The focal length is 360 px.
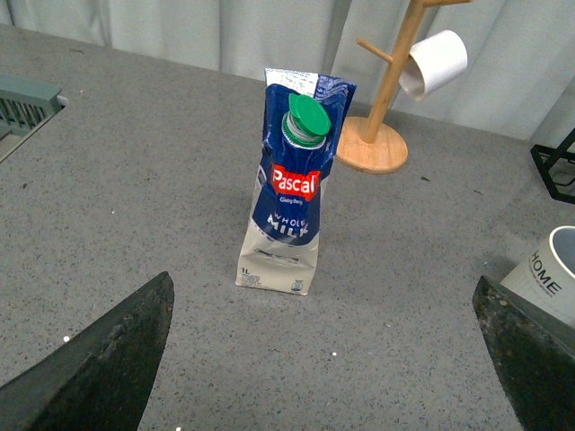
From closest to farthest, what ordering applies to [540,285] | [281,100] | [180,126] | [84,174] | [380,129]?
[281,100]
[540,285]
[84,174]
[180,126]
[380,129]

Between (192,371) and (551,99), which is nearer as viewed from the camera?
(192,371)

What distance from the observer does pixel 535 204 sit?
532mm

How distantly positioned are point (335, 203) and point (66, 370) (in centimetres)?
41.6

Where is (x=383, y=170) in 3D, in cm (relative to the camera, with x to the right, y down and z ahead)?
(13.8, -7.3, 51.4)

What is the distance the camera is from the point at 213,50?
24.96 inches

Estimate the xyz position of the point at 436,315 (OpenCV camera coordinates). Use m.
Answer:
(0.156, 0.099, 0.373)

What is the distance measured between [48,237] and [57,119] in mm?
218

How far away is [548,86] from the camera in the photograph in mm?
588

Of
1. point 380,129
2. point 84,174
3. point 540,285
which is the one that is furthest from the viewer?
point 380,129

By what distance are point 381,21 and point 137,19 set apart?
41.0 cm

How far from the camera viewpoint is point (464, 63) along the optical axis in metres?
0.46

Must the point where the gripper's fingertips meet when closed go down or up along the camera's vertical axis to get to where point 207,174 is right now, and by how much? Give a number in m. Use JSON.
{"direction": "up", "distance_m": 0.078}

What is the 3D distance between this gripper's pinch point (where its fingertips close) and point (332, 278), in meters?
0.29

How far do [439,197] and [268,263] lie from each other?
0.31 meters

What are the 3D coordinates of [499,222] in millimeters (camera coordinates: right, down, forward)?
(291, 1, 489)

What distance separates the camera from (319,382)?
309 mm

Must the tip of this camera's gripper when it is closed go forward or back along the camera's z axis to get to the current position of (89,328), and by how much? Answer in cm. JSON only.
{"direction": "back", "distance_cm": 2.6}

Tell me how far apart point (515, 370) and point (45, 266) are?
15.16 inches

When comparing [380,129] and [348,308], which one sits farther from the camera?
[380,129]

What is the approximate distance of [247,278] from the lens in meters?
0.35

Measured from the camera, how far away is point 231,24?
604 mm

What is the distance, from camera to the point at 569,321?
0.34 meters

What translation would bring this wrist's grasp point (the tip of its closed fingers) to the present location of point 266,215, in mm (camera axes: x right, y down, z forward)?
(-25, -23, 161)

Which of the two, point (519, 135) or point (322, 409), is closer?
point (322, 409)

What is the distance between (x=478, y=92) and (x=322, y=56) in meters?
0.28

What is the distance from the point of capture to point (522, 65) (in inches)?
22.40
